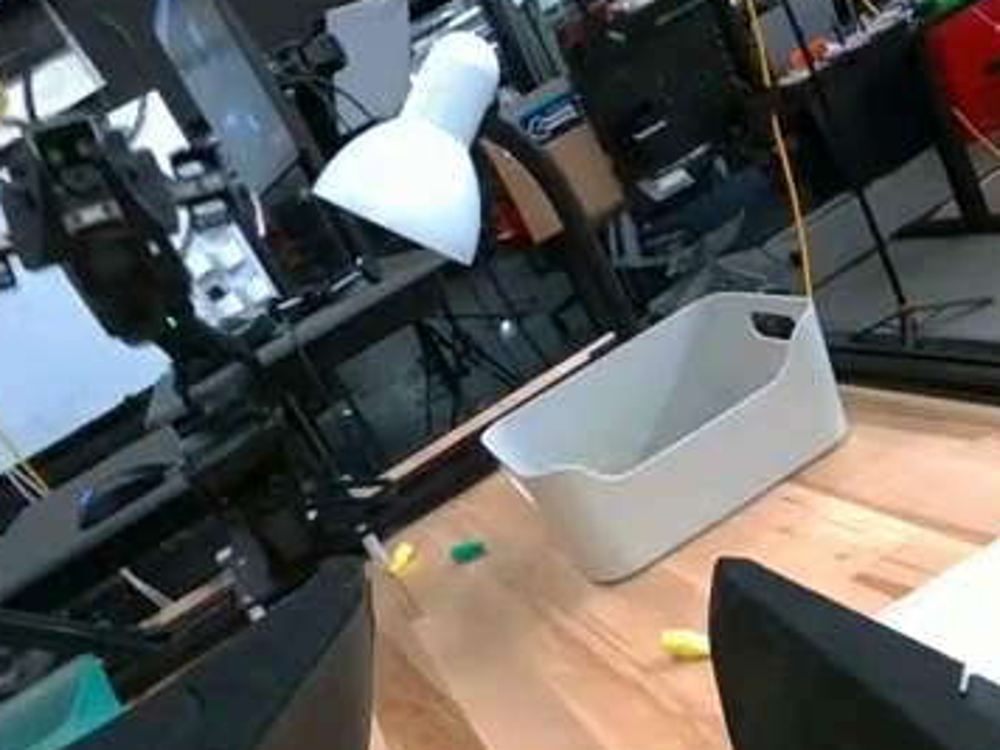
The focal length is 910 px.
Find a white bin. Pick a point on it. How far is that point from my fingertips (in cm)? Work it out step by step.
Where the fingertips would meet: pixel (557, 595), depth: about 10.9 cm
White bin: pixel (672, 478), depth: about 49.5 cm
Forward = object depth - fingertip depth = 49.5 - 10.9 = 38.6 cm
Right of the fingertips: about 10.0 cm
Down from the fingertips: about 0.2 cm
Distance = sqrt(forward^2 + right^2 + down^2) = sqrt(38.6^2 + 10.0^2 + 0.2^2) = 39.9 cm
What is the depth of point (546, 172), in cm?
69.2
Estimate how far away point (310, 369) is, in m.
1.141
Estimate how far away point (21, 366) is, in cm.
313.0
